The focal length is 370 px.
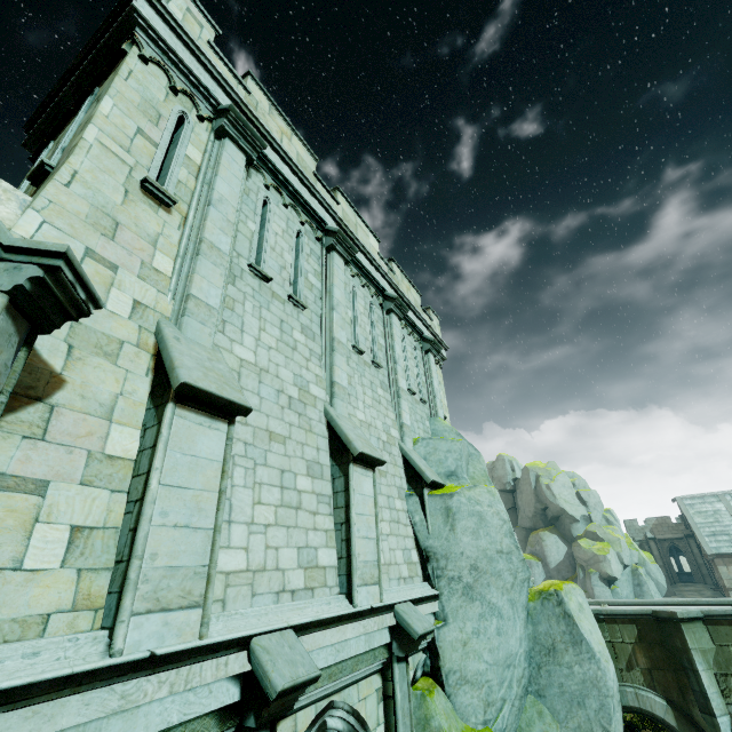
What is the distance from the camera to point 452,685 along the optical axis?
7008 mm

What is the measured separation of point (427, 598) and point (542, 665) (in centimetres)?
318

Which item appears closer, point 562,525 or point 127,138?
point 127,138

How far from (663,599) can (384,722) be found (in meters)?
18.4

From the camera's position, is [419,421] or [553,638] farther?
[419,421]

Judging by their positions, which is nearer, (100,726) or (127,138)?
(100,726)

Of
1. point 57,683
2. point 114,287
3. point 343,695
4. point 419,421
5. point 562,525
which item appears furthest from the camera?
point 562,525

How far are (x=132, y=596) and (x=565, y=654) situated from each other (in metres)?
8.92

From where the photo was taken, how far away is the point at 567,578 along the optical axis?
4159 centimetres

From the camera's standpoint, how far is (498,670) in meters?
7.41

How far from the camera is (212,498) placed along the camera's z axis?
12.9ft

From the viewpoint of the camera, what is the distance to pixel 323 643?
15.3ft

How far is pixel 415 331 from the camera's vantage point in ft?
46.2

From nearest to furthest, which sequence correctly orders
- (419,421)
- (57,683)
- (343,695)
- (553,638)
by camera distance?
1. (57,683)
2. (343,695)
3. (553,638)
4. (419,421)

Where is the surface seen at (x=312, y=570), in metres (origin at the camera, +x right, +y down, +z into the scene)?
(-0.77, 2.96, 5.31)

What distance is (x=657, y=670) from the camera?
1399 cm

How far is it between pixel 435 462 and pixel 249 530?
6.58 metres

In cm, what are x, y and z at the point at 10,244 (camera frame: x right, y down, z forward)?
(-257, -88, 265)

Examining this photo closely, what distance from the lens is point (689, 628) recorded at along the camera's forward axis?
541 inches

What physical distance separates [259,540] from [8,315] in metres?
3.53

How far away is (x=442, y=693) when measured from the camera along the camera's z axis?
6832 millimetres

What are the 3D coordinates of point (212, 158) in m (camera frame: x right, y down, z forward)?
(-2.75, -3.71, 6.54)

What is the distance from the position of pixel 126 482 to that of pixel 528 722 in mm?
9036
